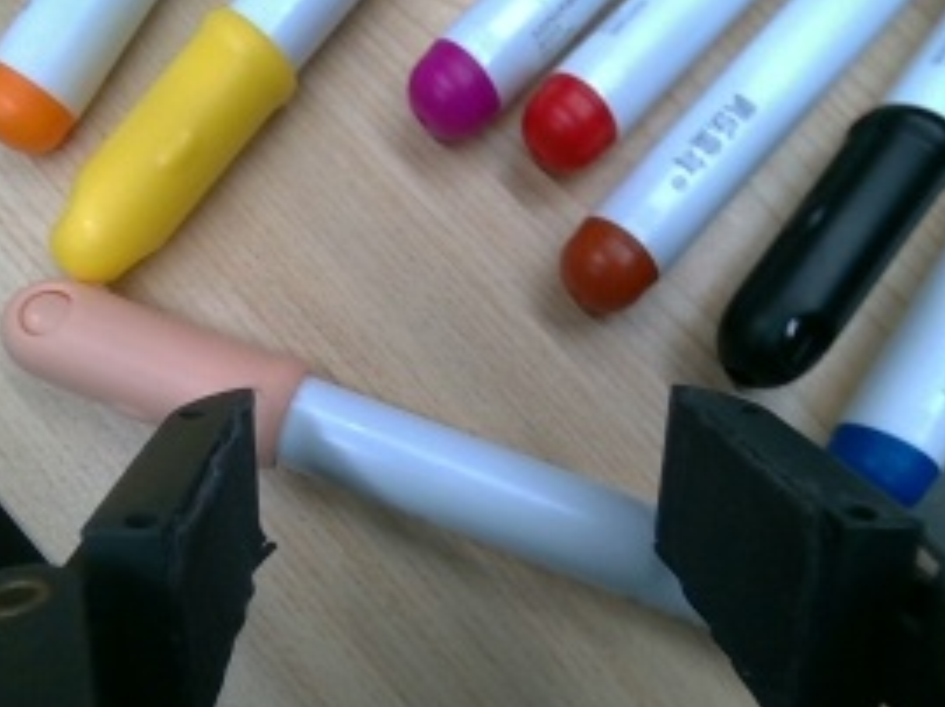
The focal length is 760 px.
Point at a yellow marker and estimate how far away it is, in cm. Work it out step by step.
Pixel: (229, 82)
Edges: (164, 74), (246, 140)
Span in the image = √((246 - 164)² + (140 - 74)²) = 105 px
Physical span ≈ 1.6 cm
Depth = focal length · physical span / span in the image = 760 · 1.6 / 105 = 11.6 cm
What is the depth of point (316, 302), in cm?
13.0
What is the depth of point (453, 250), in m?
0.130
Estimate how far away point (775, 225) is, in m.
0.129
